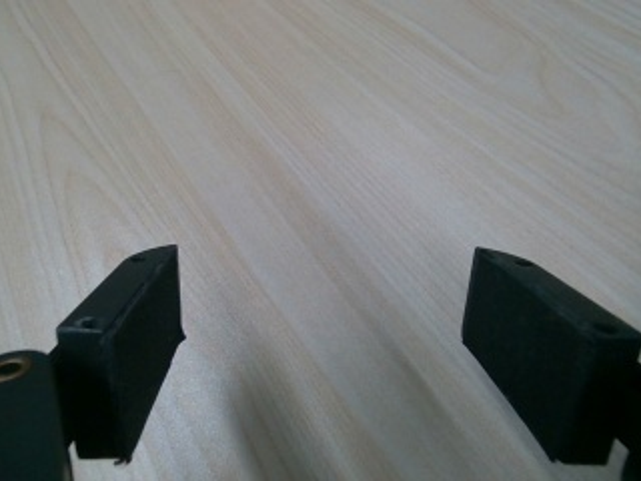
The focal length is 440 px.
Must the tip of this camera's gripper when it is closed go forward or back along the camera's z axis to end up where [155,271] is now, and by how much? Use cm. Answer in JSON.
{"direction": "back", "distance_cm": 3.2}

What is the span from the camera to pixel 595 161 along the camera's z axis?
157 mm

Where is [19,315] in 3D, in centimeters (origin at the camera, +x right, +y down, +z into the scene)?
(-9.8, 2.5, 13.3)

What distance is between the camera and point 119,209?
6.02 inches

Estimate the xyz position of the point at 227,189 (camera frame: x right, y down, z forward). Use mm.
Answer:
(-34, -19, 156)

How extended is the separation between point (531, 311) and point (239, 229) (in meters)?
0.095

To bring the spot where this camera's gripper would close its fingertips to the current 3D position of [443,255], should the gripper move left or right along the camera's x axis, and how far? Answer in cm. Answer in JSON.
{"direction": "right", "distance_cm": 4.0}

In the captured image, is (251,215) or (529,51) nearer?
(251,215)

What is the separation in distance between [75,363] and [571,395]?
0.075 meters

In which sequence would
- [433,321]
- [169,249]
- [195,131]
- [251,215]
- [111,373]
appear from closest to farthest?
[111,373]
[169,249]
[433,321]
[251,215]
[195,131]

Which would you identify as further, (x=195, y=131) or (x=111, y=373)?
(x=195, y=131)

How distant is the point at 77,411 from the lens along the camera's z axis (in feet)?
0.205

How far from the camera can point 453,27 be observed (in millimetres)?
196

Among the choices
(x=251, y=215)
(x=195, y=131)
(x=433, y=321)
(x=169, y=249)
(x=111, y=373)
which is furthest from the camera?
(x=195, y=131)

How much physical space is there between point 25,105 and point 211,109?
8.8 cm

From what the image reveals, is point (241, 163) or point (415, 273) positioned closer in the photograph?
point (415, 273)

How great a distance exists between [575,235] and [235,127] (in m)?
0.124

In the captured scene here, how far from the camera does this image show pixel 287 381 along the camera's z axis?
0.122 metres

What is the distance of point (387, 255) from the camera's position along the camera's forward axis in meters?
0.141

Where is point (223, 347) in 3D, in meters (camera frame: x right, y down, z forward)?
(-0.029, 0.032, 0.127)

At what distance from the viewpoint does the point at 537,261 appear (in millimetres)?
139

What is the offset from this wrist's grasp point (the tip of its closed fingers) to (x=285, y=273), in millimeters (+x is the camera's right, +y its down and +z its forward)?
(-10, 4, 26)

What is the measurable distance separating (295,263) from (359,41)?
113mm

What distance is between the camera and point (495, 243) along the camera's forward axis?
14.2cm

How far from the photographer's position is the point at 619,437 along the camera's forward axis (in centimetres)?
6.9

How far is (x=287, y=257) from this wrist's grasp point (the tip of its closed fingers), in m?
0.030
